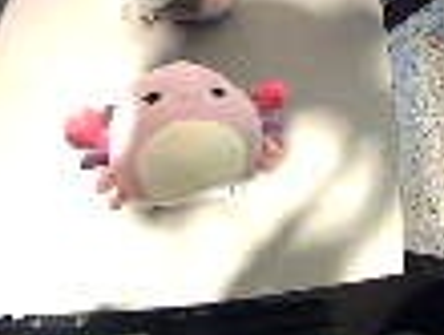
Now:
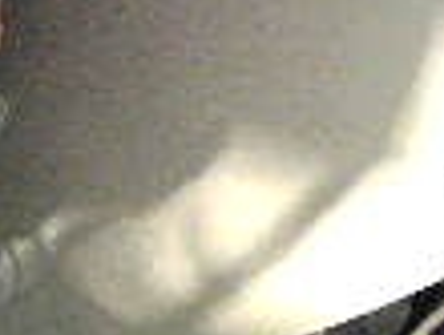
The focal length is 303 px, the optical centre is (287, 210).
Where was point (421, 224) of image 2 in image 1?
[378, 241]
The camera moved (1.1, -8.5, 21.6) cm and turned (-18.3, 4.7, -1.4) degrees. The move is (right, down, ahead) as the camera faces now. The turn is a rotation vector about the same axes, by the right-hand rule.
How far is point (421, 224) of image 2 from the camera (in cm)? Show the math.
Match in image 1: (378, 241)
Lens distortion: too large to triangulate
Depth by eye: about 15.4 cm
